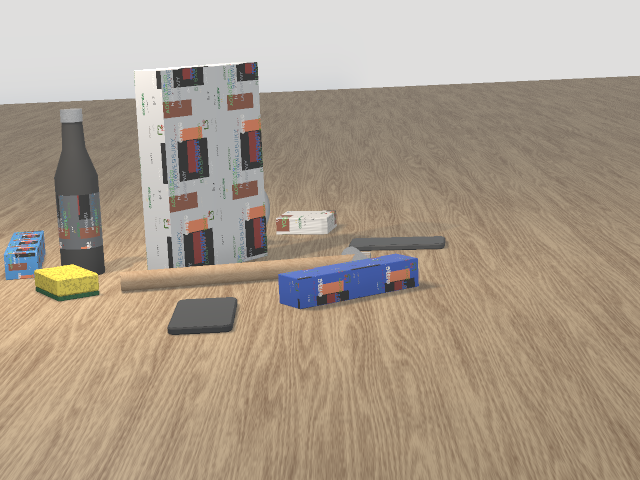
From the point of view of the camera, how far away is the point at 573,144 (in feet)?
10.49

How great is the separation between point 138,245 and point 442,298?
0.64 meters

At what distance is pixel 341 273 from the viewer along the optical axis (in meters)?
1.53

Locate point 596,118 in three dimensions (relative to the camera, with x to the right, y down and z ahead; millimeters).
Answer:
(855, -376, 3921)

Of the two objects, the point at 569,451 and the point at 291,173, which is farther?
the point at 291,173

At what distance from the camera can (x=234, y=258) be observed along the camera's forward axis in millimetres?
1801

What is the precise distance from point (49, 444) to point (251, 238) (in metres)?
0.80

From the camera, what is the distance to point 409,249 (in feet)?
6.08

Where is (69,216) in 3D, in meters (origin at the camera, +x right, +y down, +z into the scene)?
(-0.345, -0.032, 1.744)

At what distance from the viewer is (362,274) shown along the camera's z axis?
5.079ft

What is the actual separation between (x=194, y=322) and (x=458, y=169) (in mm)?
1457

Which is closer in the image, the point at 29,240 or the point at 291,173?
the point at 29,240

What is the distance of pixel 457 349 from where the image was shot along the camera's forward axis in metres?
1.29

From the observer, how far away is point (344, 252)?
1.74 meters

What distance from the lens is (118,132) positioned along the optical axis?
4224 mm

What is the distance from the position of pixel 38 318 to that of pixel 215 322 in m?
0.24

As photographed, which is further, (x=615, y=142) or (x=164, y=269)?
(x=615, y=142)
